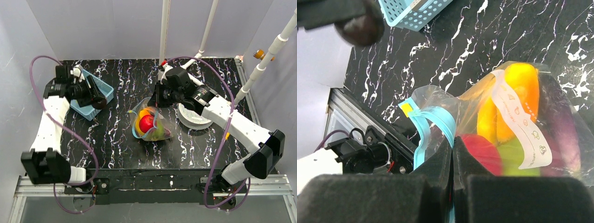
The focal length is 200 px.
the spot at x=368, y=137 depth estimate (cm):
60.0
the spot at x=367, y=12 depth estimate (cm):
24.6
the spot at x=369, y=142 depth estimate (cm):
59.7
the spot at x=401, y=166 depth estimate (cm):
53.0
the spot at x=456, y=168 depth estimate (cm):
8.6
